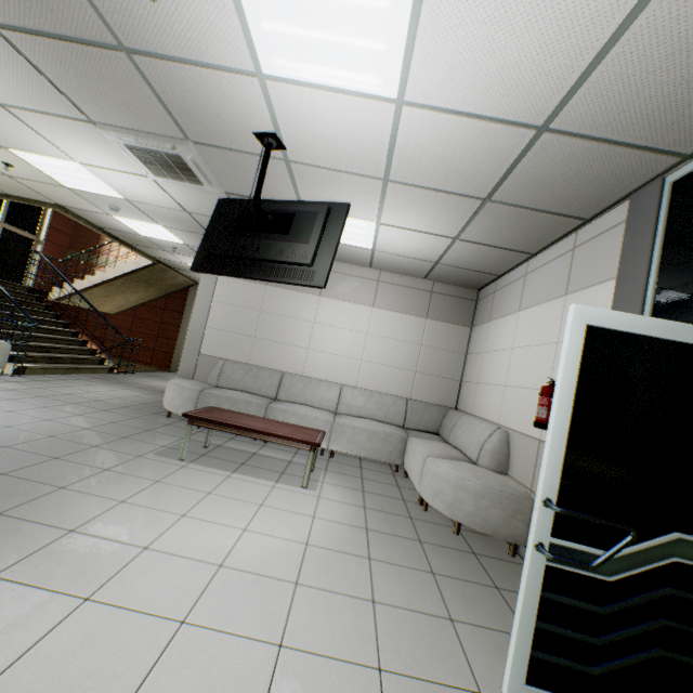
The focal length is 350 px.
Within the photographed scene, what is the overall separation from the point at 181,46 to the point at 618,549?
3851mm

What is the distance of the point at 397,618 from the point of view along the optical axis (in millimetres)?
2086

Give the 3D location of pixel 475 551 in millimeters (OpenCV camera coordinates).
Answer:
(1198, 1900, 3209)

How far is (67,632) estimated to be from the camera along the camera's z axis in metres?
1.54

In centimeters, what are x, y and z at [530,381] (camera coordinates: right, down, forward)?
(206, 40, 389)

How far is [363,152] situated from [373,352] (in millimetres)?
3747

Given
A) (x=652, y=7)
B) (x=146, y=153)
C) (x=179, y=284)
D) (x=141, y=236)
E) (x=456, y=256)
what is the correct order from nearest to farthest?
(x=652, y=7) < (x=146, y=153) < (x=456, y=256) < (x=141, y=236) < (x=179, y=284)

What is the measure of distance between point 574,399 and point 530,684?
141 centimetres

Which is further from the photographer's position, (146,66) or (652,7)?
(146,66)

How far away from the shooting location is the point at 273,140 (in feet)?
10.2

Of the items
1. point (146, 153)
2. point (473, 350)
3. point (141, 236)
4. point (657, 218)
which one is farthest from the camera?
point (141, 236)

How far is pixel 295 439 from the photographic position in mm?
3857

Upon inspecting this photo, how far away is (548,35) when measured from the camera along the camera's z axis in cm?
178

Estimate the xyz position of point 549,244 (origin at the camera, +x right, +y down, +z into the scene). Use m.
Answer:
(2.36, -1.19, 4.02)

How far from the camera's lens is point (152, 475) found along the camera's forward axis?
3.35 m

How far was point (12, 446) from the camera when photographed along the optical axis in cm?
333

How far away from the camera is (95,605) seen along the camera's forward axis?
1.71 m

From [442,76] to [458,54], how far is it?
6.6 inches

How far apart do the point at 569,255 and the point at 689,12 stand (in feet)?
7.56

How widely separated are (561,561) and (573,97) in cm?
258

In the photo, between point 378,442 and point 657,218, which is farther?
point 378,442

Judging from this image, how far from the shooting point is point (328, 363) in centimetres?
630

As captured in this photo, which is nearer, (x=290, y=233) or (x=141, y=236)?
(x=290, y=233)
